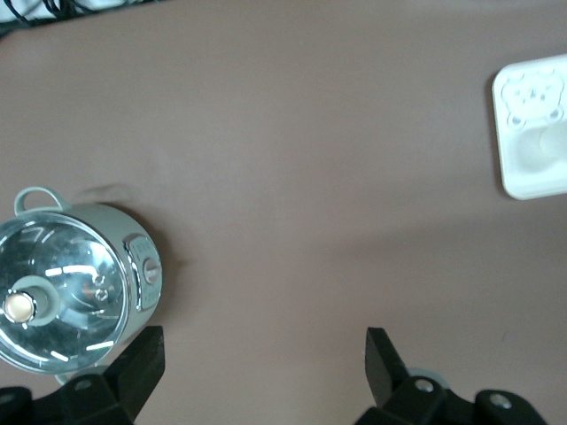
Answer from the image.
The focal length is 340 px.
What's the depth to the point at (288, 78), in centimetres? -> Approx. 58.3 cm
Determine whether the point at (113, 380) is located at a distance greater than 8 cm from the camera. -> Yes
How far does the camera sit from the point at (519, 50), in centimetres? -> Approx. 56.8 cm
what is distance between the point at (288, 78) and the point at (545, 57)
[centimetres] -> Approx. 42.9 cm
